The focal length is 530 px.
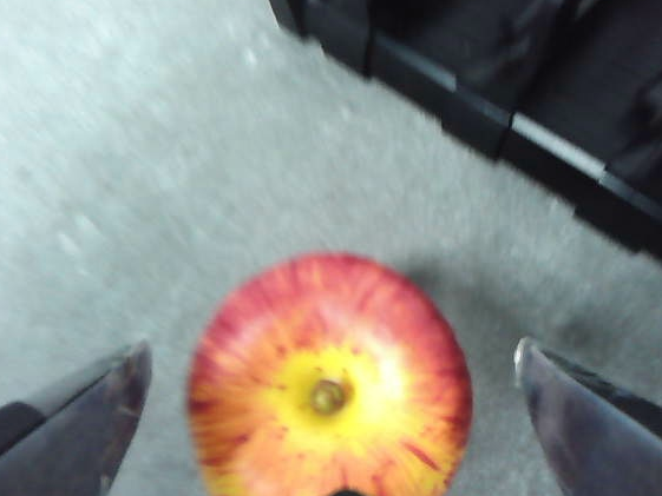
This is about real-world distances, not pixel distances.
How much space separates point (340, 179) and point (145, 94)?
96 millimetres

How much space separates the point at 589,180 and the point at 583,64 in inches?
2.12

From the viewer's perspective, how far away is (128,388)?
0.382ft

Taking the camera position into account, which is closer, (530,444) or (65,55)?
(530,444)

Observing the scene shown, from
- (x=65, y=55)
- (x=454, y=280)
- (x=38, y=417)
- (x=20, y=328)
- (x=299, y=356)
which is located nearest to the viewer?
(x=38, y=417)

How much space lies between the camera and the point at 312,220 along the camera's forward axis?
194 millimetres

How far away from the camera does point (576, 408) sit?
0.353 feet

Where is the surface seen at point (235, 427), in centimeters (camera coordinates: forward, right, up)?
(11.1, -2.0, -3.7)

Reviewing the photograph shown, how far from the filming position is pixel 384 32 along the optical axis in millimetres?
194

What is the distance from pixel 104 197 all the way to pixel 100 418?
129 millimetres

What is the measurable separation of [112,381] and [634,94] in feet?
0.60

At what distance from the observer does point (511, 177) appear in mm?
186

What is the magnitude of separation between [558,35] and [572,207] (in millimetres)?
61

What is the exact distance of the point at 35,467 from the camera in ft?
0.29

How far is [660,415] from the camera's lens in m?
0.10

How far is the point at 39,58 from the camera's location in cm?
24.7

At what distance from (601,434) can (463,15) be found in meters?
0.17

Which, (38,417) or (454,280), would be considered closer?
(38,417)

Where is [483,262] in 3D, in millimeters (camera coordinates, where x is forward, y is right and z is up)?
(178, 51, -5)

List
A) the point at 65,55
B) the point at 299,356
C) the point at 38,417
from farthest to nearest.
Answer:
the point at 65,55 > the point at 299,356 > the point at 38,417

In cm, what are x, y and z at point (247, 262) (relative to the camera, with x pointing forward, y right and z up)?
(19.3, -3.0, -0.5)

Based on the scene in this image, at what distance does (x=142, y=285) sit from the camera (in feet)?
0.65

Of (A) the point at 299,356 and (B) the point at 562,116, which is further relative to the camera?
(B) the point at 562,116
